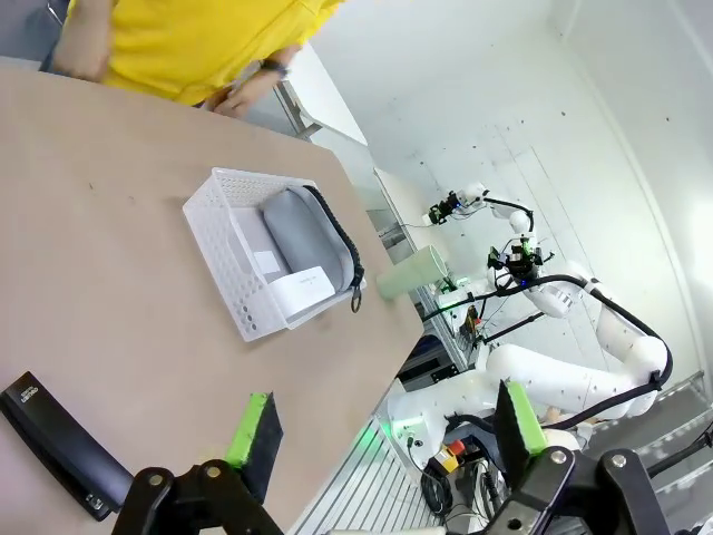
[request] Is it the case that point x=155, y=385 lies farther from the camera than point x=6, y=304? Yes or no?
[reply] yes
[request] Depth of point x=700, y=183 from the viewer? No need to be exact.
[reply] about 191 centimetres
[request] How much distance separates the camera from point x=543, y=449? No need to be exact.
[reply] about 9 centimetres
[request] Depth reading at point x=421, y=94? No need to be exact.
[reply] about 338 centimetres
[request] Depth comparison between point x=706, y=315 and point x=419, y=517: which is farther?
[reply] point x=706, y=315
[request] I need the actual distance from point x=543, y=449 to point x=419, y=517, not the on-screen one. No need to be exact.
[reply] about 99 centimetres
